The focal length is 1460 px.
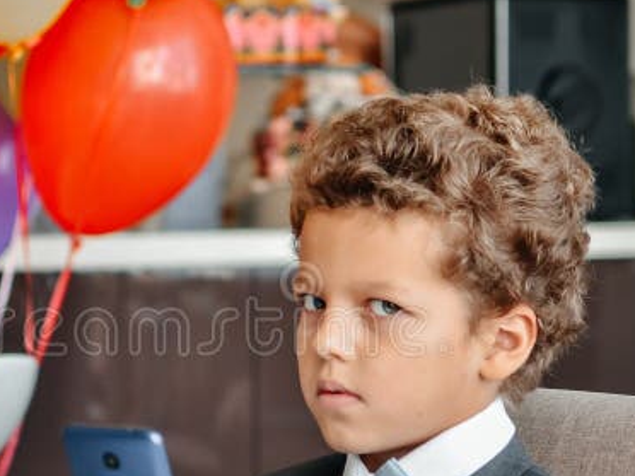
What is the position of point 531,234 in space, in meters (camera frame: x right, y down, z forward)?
(0.16, 0.00, 1.11)

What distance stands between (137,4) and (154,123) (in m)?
0.14

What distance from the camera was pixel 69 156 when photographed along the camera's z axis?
5.63ft

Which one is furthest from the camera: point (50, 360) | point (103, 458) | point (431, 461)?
point (50, 360)

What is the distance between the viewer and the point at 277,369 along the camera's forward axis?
7.92ft

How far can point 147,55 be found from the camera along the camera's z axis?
5.56 feet

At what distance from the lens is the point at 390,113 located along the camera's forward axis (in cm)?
112

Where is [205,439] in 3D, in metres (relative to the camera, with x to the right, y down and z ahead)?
(-0.18, 0.33, 2.38)

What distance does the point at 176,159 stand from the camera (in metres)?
1.77

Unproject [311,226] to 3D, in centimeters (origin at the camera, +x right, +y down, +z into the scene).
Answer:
(0, -1, 110)

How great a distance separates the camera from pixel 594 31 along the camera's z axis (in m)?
3.01

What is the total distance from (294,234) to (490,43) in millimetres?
1689

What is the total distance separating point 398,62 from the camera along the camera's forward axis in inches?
122

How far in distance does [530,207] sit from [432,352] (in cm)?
13

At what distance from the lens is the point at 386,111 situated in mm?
1128

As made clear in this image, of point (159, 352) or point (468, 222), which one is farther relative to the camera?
point (159, 352)

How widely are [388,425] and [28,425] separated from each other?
1.37 m

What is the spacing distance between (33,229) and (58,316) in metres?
0.24

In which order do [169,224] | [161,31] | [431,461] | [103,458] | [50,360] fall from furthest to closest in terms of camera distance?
[169,224] → [50,360] → [161,31] → [431,461] → [103,458]

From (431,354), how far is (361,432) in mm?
77

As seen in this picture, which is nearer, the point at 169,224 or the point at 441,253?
the point at 441,253

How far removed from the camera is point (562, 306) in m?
1.16
